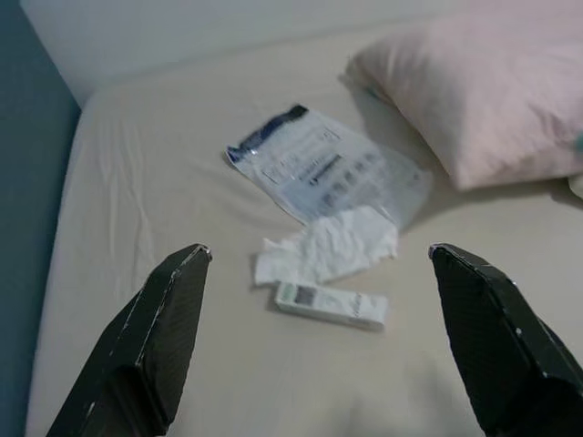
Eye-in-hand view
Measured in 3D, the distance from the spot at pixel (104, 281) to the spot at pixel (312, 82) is 537 millimetres.
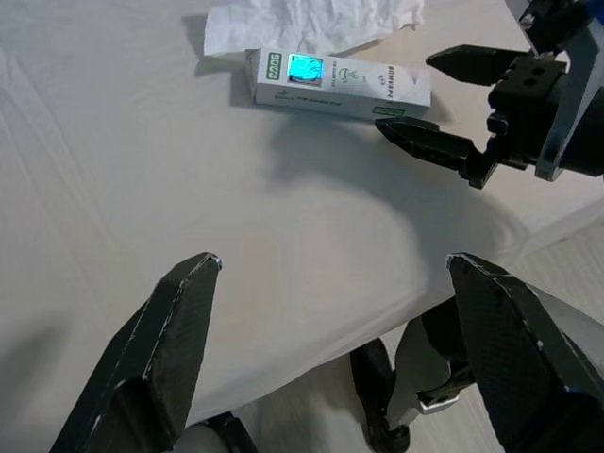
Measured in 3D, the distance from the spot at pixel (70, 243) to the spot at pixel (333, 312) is 164 millimetres.
